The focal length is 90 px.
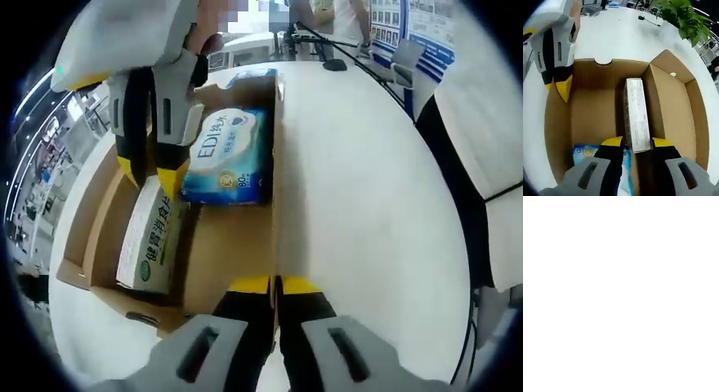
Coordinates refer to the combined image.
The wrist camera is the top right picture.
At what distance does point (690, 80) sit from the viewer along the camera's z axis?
0.181 meters

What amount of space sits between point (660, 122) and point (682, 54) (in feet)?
1.749

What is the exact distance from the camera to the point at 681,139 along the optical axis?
0.107 meters

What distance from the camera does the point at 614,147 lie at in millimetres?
78

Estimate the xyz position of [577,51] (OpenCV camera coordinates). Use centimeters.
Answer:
(-15.1, -15.3, 23.5)

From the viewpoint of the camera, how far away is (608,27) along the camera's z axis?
13.02 inches

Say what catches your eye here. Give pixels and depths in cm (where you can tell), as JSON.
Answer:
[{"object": "potted plant", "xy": [685, 16]}, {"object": "white table", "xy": [615, 36], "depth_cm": 30.1}, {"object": "open brown cardboard box", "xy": [677, 106], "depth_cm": 13.0}]

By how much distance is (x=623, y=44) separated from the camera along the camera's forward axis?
0.935 feet

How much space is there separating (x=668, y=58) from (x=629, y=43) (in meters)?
0.237

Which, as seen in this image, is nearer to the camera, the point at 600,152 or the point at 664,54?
the point at 600,152

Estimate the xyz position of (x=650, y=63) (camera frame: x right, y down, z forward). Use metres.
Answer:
(0.047, -0.059, 0.131)

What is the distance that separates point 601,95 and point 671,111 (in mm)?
143

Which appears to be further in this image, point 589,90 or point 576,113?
point 589,90

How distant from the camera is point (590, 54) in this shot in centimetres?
23.7

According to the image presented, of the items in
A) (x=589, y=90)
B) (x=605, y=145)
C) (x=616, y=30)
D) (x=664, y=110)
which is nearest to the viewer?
(x=605, y=145)

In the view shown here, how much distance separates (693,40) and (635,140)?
52.5cm

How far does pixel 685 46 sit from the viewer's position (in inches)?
19.40

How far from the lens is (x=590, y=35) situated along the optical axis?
280mm
